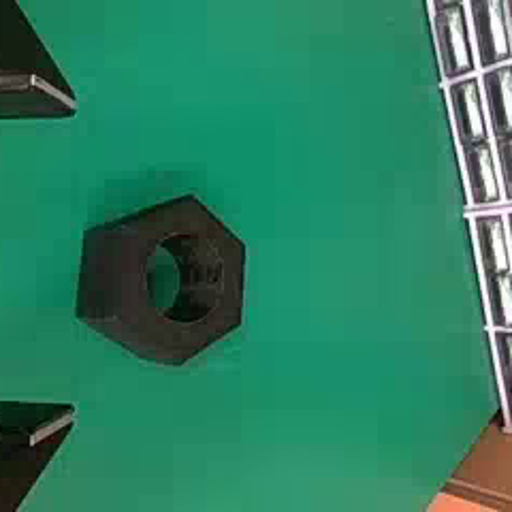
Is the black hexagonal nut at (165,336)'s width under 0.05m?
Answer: no
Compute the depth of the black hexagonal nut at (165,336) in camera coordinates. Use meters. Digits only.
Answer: 0.251
